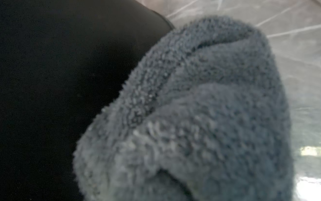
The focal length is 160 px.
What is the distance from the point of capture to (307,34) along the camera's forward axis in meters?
0.087

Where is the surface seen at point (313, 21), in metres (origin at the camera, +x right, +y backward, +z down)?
(0.089, -0.085, -0.043)

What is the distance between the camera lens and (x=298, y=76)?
91 mm

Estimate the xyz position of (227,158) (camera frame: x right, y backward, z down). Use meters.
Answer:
(0.025, -0.058, 0.020)

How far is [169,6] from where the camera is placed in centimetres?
13.5

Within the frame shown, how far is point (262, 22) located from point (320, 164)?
0.090 m

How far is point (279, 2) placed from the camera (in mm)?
94

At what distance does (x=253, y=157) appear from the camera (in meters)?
0.059

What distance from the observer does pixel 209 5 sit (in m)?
0.117

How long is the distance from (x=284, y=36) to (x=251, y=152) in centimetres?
7.8

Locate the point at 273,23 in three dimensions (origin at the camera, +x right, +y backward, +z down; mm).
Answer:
(72, -96, -46)

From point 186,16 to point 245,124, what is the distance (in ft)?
0.321

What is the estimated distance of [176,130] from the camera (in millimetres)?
62

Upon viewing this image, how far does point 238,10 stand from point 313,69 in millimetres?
58

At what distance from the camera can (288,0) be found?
9.1 cm

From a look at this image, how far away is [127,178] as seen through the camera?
0.064 meters
